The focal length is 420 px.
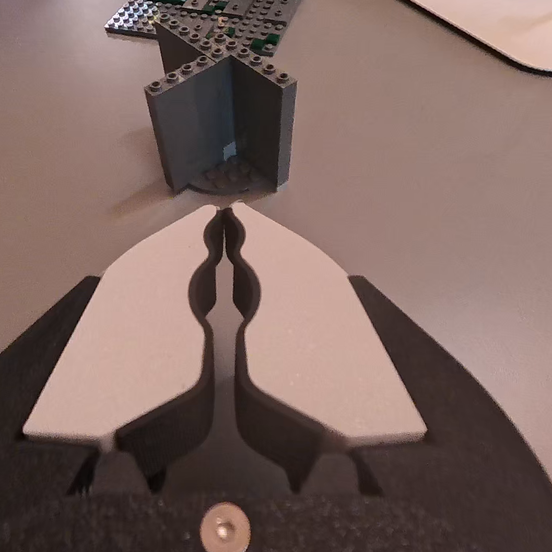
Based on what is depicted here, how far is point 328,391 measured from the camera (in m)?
0.074

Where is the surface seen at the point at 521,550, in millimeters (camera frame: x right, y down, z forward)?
(29, 33, 59)

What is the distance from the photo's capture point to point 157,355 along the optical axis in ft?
0.250

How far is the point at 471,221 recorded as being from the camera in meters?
0.208

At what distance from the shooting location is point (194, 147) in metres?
0.192

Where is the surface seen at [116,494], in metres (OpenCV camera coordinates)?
(-0.021, 0.027, 0.053)

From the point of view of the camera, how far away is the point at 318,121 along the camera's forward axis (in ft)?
0.783

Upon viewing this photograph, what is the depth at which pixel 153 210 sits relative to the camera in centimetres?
20.3

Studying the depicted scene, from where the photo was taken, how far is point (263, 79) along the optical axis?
16.3 centimetres

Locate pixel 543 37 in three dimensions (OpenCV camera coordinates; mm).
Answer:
(166, -155, 276)

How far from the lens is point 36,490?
0.056 metres

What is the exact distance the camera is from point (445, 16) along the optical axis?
28.7 cm
